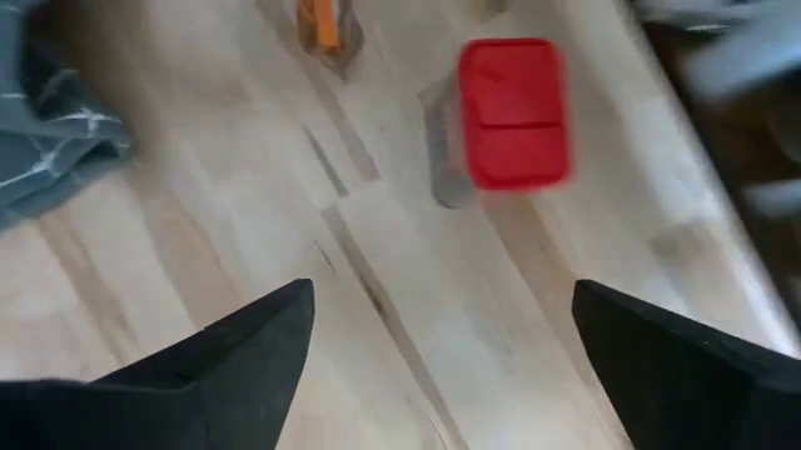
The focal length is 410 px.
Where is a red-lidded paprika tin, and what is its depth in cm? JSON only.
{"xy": [512, 114], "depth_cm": 16.9}
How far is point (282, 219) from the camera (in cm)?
23.4
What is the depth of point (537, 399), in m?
0.249
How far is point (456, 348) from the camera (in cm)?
24.4
